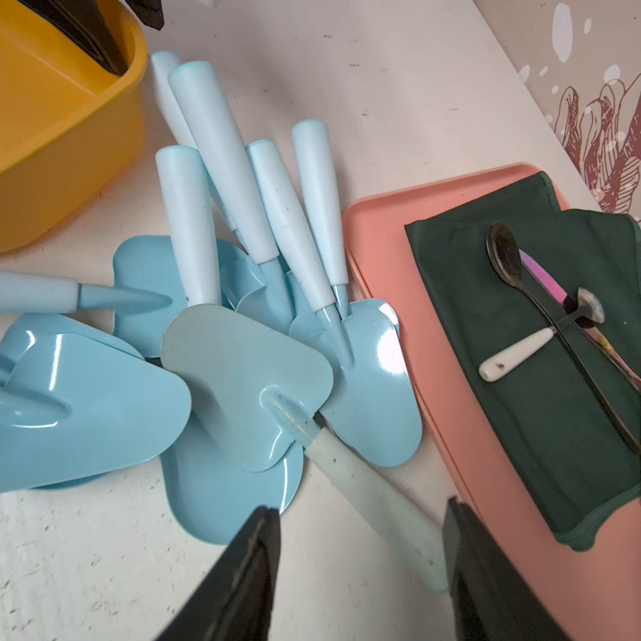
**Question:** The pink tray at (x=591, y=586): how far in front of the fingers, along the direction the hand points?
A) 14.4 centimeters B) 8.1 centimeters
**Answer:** B)

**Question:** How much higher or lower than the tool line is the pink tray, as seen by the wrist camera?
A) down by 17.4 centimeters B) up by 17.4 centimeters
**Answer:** A)

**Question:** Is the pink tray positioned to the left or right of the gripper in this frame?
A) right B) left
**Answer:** A)

